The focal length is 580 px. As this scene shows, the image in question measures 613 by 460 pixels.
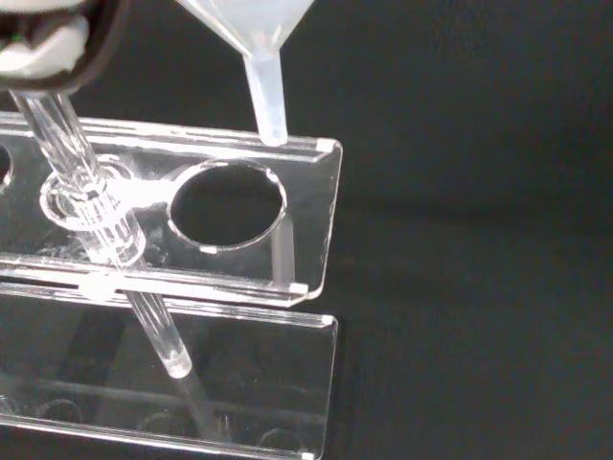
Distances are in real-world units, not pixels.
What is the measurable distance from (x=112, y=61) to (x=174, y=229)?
1.318 feet

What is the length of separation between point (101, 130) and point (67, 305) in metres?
0.204

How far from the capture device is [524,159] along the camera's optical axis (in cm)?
48.6

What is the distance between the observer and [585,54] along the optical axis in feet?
1.834

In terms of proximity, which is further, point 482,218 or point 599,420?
point 482,218

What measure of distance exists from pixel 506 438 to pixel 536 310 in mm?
94

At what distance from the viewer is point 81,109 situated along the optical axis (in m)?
0.529

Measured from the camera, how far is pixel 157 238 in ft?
0.736

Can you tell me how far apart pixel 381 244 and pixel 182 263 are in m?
0.244

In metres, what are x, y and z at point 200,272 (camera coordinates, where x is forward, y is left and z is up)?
(0.216, 0.040, -0.015)

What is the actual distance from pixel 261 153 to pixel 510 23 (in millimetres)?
439

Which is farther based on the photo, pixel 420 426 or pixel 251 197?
pixel 251 197

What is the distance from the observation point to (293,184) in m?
0.238

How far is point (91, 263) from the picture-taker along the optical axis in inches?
8.64

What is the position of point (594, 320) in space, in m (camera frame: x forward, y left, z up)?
(0.402, -0.194, -0.061)

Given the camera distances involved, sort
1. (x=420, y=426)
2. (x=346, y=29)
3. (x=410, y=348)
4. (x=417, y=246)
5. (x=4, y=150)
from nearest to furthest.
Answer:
(x=4, y=150) < (x=420, y=426) < (x=410, y=348) < (x=417, y=246) < (x=346, y=29)

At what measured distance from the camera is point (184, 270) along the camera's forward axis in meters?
0.216

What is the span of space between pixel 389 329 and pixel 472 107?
0.762 feet

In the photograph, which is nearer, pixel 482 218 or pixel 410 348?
pixel 410 348

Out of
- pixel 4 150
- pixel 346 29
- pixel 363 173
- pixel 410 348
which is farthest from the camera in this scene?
pixel 346 29

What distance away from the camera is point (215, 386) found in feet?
1.238

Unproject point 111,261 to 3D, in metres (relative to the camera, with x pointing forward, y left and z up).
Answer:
(0.220, 0.074, -0.011)

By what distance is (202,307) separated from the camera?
1.347 feet
